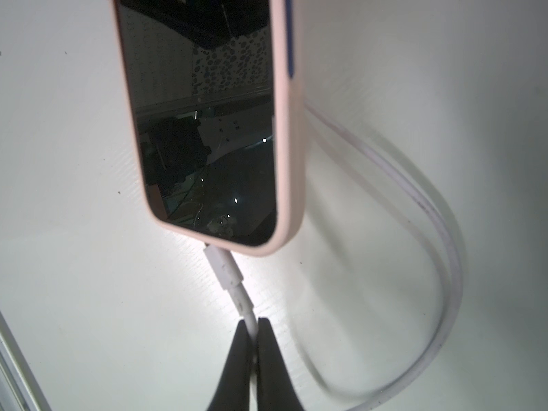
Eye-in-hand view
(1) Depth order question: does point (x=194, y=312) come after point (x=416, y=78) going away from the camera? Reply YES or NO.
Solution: YES
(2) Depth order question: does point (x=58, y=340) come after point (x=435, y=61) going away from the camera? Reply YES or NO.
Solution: YES
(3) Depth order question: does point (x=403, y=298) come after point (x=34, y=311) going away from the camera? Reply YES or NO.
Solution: NO
